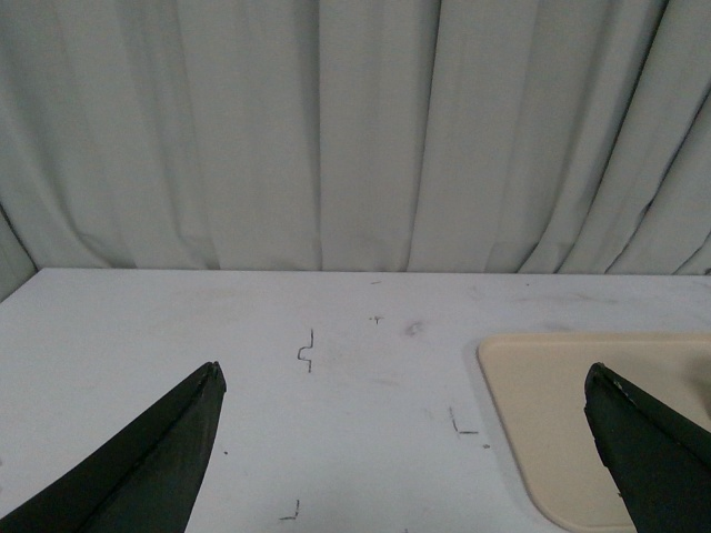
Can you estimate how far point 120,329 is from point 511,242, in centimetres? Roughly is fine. 50 cm
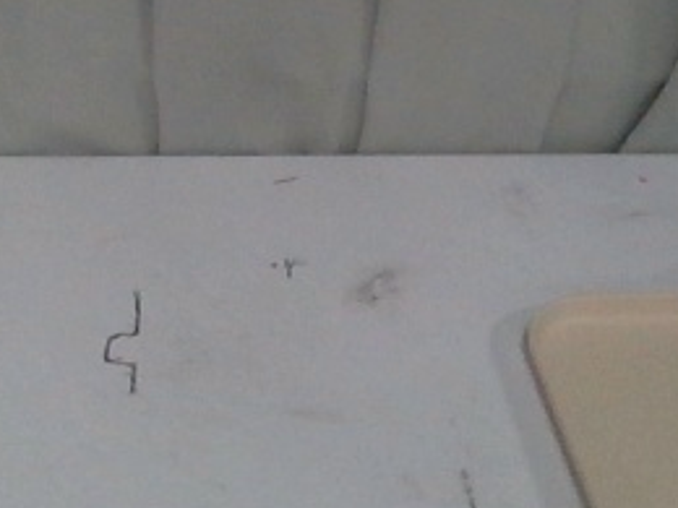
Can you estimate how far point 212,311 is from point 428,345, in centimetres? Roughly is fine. 10 cm
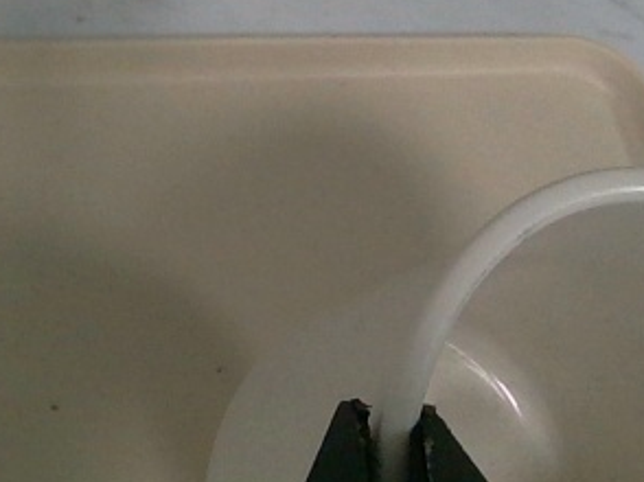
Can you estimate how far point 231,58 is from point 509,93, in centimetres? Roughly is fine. 10 cm
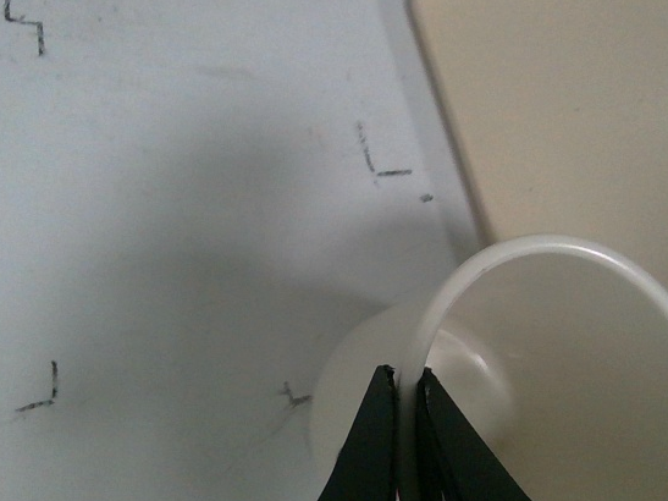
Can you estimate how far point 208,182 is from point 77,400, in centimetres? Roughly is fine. 10 cm
